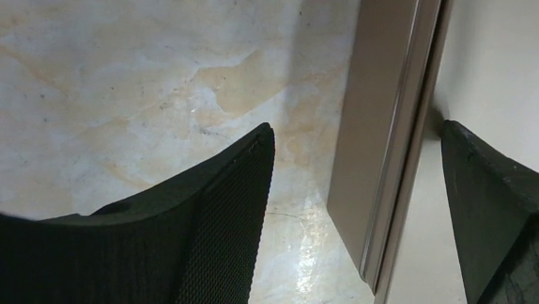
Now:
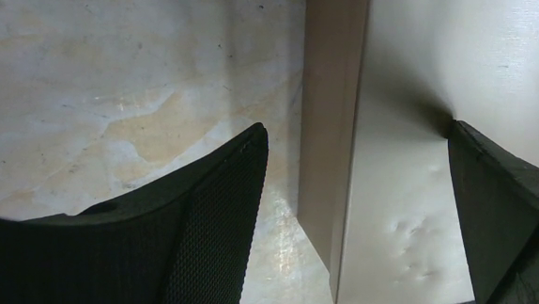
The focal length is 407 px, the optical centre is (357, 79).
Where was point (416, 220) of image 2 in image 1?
hidden
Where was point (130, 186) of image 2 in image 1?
[205, 132]
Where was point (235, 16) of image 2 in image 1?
out of view
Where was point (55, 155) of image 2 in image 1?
[152, 90]
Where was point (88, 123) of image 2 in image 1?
[182, 66]
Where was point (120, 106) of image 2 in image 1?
[210, 55]
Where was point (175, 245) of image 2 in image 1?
on the gripper
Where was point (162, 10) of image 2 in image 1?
out of view
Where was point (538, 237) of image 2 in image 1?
on the gripper
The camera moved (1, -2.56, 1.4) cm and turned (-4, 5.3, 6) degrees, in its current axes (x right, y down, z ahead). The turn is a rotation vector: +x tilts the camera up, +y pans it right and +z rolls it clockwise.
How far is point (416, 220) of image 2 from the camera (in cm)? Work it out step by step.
Same point in image 1: hidden, so can't triangulate
Depth by eye ≈ 16.8 cm
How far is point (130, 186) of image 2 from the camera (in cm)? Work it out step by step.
Same point in image 1: (205, 132)
Lens distortion: small
Corrected for the turn = (205, 132) rotated by (4, -5.3, -6) degrees = (167, 123)
Shift in y = 123 − 186 = -63 px
Pixels from centre = 123 − 79 = 44 px
Depth = (focal length × move down − pixels from centre × move ahead) ÷ shift = (407 × (-2.56) − 44 × 1.4) ÷ (-63) = (-1041.92 − 61.6) ÷ (-63) = -1103.52 ÷ (-63) = 17.5 cm
